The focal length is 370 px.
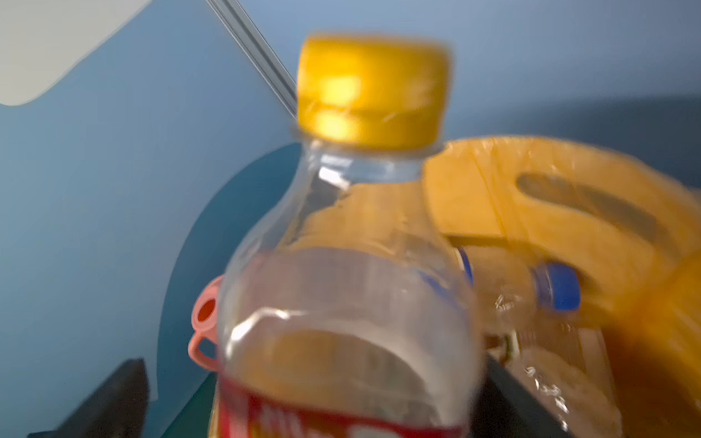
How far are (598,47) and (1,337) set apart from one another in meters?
0.80

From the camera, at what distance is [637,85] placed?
1.004 ft

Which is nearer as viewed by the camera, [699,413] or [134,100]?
[699,413]

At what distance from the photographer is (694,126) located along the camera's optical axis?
0.31 metres

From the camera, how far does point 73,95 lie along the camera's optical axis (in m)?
0.48

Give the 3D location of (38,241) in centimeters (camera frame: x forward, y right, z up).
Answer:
(51.2, -47.6, -3.4)

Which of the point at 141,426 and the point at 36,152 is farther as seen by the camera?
the point at 36,152

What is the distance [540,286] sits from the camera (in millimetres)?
291

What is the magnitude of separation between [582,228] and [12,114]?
2.180 feet

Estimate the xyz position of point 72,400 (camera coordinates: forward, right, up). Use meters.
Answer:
(0.600, -0.465, -0.281)

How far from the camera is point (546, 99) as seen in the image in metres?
0.37

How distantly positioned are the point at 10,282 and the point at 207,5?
0.51 metres

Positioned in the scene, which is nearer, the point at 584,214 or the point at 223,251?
the point at 584,214

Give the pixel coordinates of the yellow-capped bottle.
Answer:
(347, 318)

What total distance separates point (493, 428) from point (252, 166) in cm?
64.5

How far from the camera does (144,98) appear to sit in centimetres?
54.1

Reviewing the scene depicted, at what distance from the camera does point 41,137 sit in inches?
18.76

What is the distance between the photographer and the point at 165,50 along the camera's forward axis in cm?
53.9
